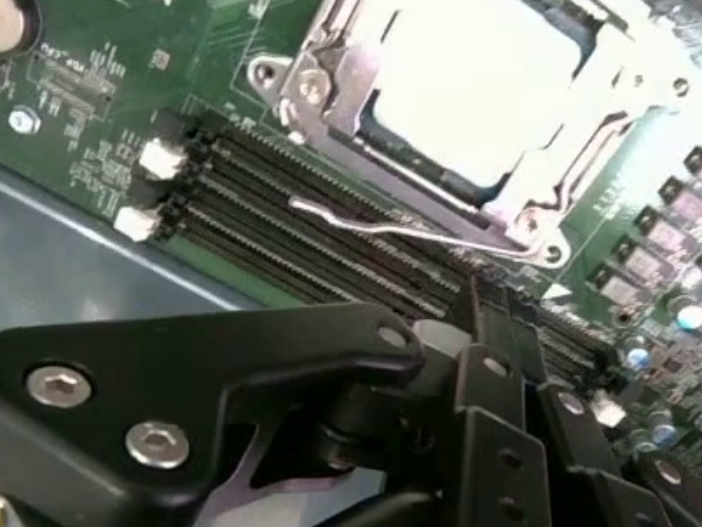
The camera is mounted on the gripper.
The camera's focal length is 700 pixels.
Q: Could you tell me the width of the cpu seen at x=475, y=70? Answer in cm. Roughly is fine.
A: 4 cm
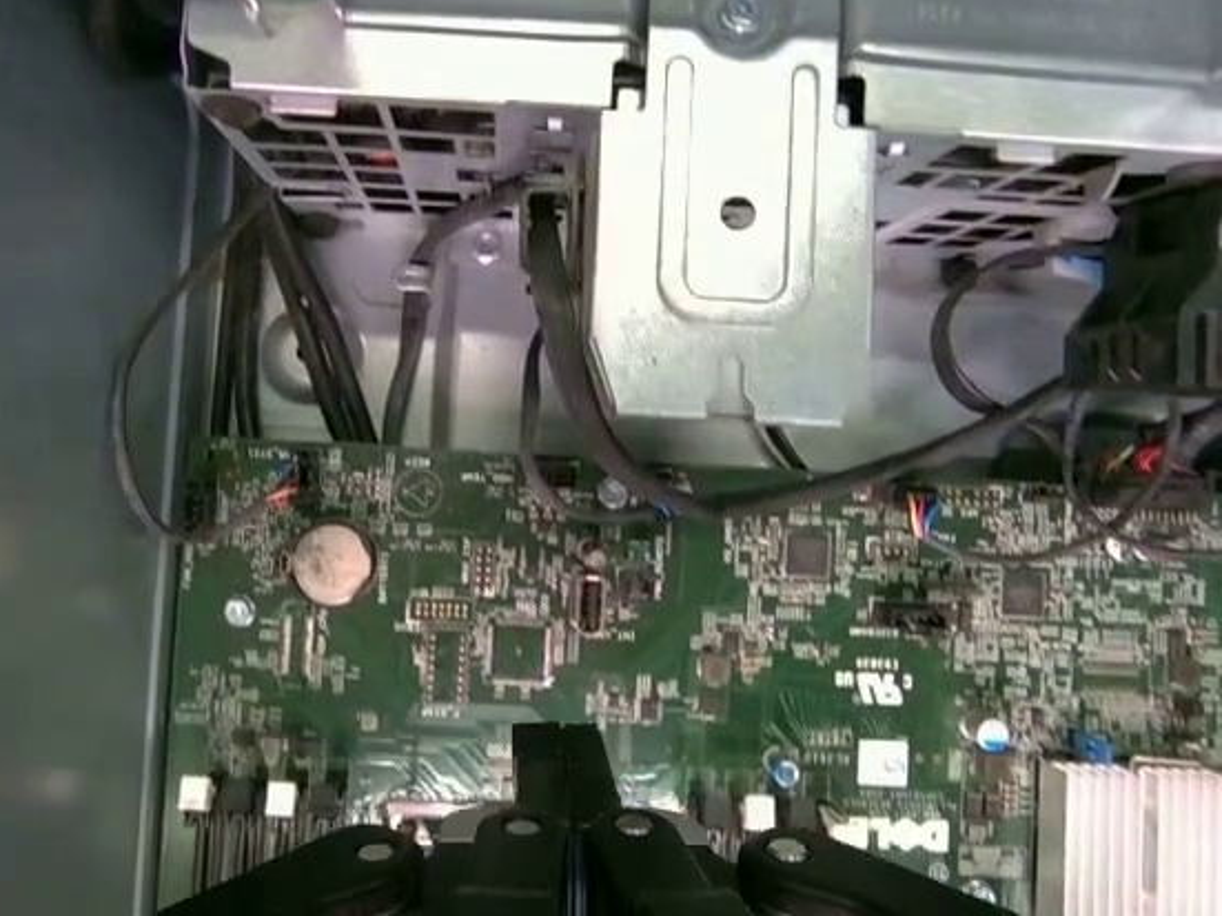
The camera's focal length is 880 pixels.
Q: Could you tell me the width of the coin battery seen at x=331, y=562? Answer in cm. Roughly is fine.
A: 2 cm
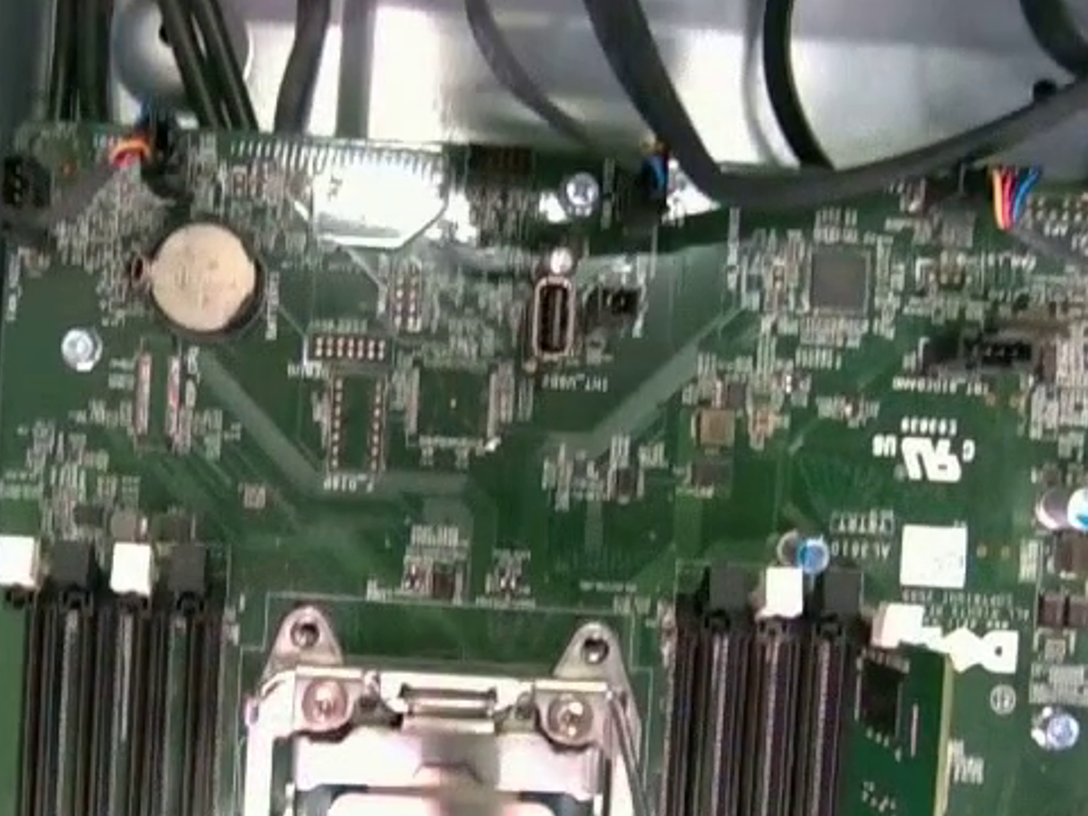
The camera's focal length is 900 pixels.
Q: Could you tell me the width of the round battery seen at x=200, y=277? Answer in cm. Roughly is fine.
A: 2 cm
